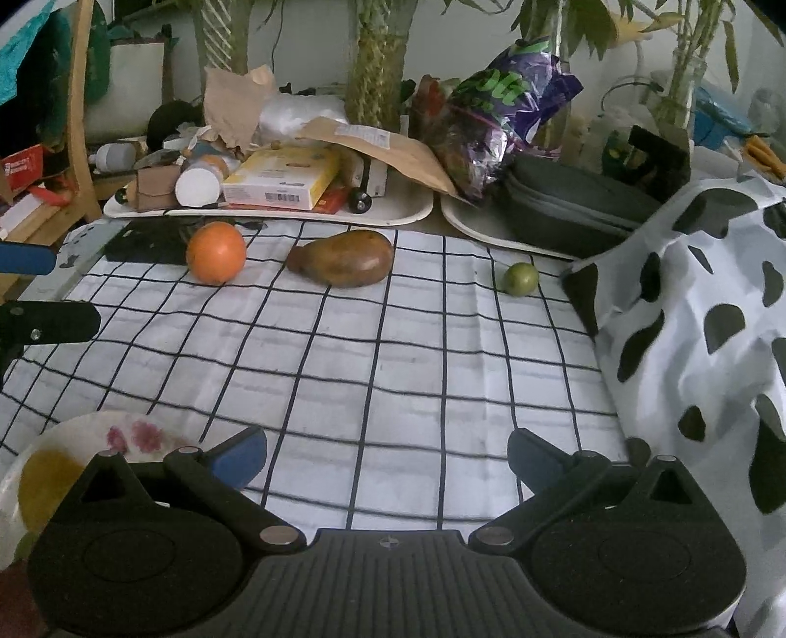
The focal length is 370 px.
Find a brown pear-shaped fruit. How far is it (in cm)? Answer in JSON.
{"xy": [353, 257], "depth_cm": 27.5}
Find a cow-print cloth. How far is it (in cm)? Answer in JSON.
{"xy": [683, 308], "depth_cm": 20.7}
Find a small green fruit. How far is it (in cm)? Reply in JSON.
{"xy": [522, 278], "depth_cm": 29.2}
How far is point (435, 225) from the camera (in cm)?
36.6
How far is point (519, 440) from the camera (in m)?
0.122
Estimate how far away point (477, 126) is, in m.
0.334
